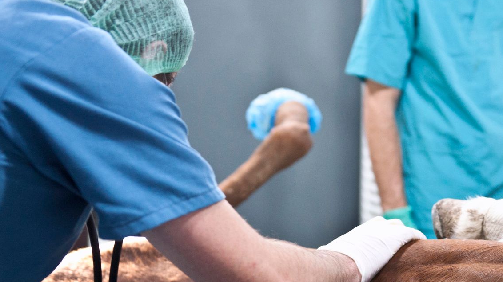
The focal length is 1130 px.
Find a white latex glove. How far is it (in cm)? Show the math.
Pixel: (373, 245)
Edge pixels: (319, 251), (417, 229)
Apparent size = sqrt((417 - 319)**2 + (251 - 229)**2) = 100 px
True size ~ 15.5 cm
Distance from the camera = focal length * true size / apparent size = 1130 * 15.5 / 100 = 175.2 cm
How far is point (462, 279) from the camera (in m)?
1.711
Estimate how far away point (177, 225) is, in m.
1.461
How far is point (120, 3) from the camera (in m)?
1.682
